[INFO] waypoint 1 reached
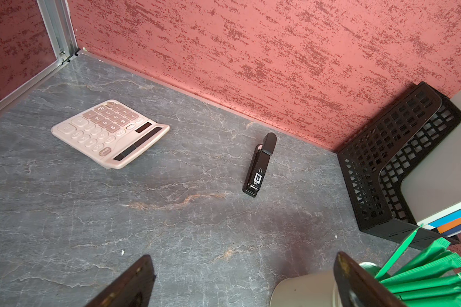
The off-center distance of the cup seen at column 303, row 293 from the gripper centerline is 3 inches right.
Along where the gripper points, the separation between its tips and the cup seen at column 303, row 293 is 3 inches.
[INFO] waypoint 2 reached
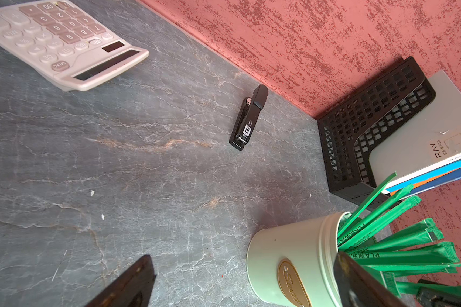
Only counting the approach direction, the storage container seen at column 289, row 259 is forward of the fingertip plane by 3 inches.
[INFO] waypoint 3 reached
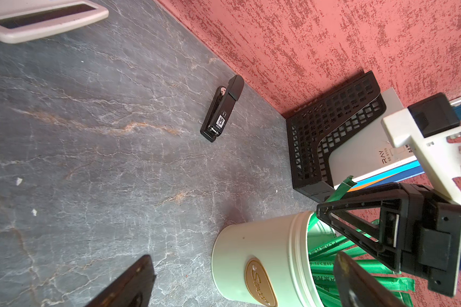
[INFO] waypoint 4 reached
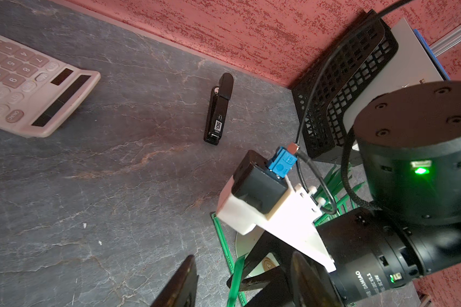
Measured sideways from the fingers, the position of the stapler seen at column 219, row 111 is 2 inches left.
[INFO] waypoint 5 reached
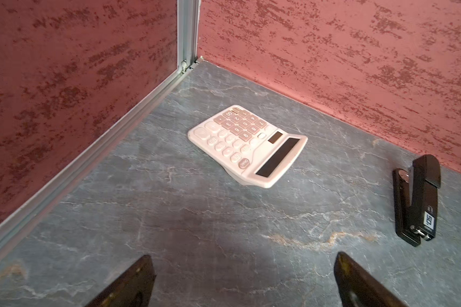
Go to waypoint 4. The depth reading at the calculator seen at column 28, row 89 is 9 inches.
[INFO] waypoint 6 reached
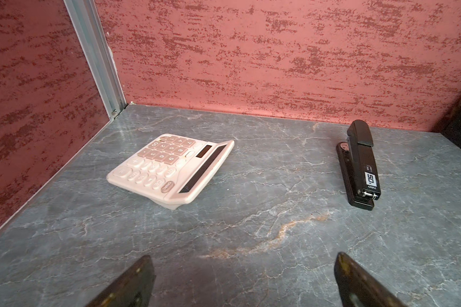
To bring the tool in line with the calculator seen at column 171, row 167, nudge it left.
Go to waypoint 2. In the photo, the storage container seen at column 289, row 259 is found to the right of the gripper.
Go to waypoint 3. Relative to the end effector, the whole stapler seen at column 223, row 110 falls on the left.
